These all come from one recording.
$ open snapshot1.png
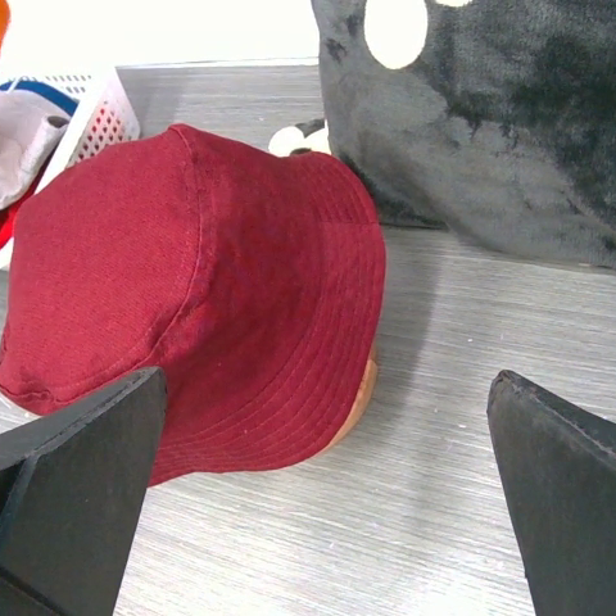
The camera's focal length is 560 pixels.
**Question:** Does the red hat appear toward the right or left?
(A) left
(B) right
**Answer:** A

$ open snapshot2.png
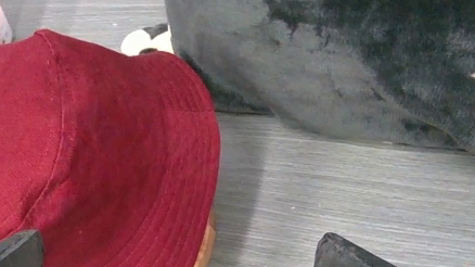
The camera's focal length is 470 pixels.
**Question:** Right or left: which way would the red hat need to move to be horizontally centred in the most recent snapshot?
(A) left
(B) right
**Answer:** B

